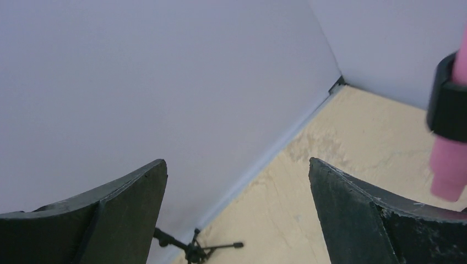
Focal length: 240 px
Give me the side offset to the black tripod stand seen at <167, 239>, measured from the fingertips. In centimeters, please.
left by 15.1 cm
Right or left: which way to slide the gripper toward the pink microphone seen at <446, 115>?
right
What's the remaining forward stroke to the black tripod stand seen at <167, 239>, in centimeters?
10.9 cm
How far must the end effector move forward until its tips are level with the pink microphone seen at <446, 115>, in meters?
0.020 m
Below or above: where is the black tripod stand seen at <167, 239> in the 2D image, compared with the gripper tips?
below
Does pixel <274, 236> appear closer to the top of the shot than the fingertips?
no
